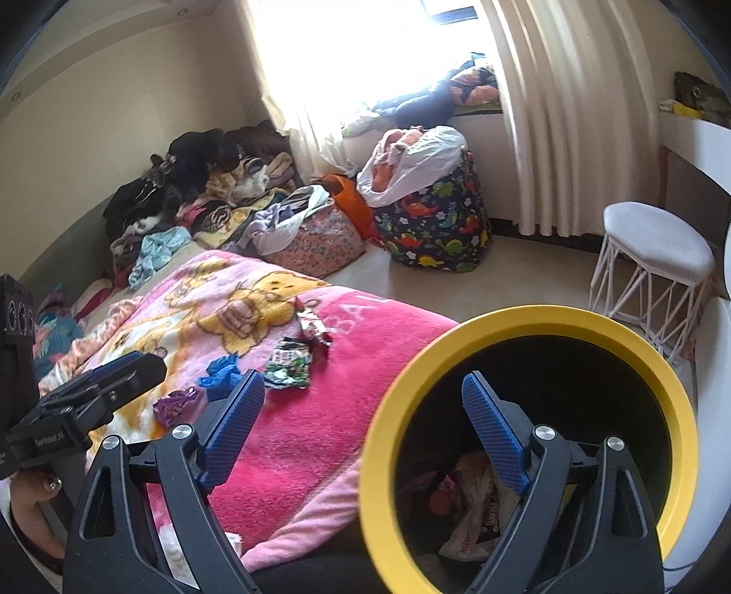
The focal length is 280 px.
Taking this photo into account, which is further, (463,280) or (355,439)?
(463,280)

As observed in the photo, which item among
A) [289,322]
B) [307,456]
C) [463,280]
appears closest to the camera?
[307,456]

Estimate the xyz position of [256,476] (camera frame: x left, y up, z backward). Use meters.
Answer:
(0.096, -0.157, -0.201)

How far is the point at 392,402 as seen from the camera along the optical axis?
18.8 cm

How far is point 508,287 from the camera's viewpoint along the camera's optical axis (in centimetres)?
103.7

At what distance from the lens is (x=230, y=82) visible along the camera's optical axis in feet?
6.044

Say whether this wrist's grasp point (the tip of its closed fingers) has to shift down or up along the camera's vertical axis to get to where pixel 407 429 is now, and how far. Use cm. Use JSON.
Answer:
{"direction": "down", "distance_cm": 5.6}

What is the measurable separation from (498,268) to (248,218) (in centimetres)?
145.8

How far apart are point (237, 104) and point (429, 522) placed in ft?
9.885

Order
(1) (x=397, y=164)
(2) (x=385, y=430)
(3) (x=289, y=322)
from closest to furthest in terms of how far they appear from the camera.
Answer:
1. (2) (x=385, y=430)
2. (3) (x=289, y=322)
3. (1) (x=397, y=164)

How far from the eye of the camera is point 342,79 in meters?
1.511

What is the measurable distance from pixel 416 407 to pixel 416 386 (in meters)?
0.016

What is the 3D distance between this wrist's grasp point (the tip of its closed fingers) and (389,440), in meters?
0.069

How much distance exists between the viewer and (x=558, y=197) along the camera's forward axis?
2.930 feet

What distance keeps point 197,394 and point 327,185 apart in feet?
4.922

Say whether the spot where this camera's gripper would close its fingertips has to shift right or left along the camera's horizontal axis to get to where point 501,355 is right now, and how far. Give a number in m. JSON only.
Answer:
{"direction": "right", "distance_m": 0.121}

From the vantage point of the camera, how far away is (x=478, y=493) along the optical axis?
0.276m

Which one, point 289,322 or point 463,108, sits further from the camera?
point 463,108

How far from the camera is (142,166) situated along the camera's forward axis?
157.1cm

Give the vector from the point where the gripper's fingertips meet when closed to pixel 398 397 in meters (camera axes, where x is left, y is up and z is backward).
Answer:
(-0.023, -0.033, -0.062)

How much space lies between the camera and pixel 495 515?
0.227 meters

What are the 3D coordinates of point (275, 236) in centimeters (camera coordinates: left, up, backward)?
(44.0, 31.2, -132.1)

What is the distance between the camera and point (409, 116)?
1.182m

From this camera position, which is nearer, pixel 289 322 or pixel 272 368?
pixel 272 368

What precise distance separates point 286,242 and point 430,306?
0.756 m

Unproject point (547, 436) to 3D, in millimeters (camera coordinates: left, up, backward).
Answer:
(-56, -42, -65)

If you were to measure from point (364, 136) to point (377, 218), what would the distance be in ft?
2.215
